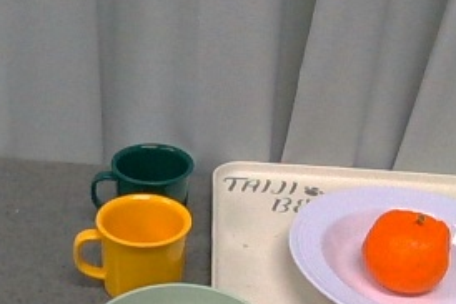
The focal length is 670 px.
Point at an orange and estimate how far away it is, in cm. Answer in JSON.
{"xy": [410, 243], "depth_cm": 54.5}
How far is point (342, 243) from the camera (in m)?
0.63
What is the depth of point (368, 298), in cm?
56.9
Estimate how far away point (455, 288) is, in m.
0.59
